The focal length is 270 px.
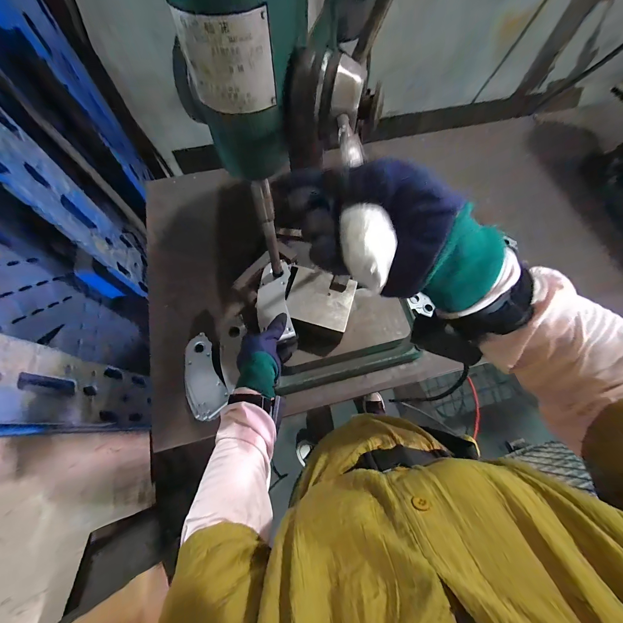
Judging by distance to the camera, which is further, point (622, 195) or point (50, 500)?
point (622, 195)

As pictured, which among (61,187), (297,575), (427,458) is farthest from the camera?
(61,187)

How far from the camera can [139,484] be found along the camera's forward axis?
98.5 cm

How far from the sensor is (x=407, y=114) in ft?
3.869

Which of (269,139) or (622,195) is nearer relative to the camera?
(269,139)

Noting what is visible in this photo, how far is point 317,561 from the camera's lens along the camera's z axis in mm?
194

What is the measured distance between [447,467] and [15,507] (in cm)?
89.2

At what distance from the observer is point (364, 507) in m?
0.222

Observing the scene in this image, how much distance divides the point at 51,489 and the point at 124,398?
0.253 metres

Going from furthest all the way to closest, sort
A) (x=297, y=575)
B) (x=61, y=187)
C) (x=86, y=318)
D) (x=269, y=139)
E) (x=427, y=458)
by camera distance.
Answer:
1. (x=86, y=318)
2. (x=61, y=187)
3. (x=427, y=458)
4. (x=269, y=139)
5. (x=297, y=575)

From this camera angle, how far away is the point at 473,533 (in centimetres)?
18.2

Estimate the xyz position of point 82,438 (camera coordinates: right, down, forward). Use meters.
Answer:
(-0.676, 0.374, 0.792)

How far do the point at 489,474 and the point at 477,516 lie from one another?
3.8 cm

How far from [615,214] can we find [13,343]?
1.505 meters

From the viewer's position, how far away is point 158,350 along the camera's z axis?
66.2cm

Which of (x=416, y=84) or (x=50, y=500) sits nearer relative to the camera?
(x=50, y=500)

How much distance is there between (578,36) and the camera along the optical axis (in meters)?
1.070

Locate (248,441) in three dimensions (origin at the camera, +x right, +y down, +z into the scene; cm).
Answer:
(-8.7, 17.9, 37.0)

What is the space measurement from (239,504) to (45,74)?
43.15 inches

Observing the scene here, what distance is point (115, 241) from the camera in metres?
0.805

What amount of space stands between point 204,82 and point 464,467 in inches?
15.21

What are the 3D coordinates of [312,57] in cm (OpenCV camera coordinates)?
(0.1, -22.5, 23.8)

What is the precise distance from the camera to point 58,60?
0.700 meters
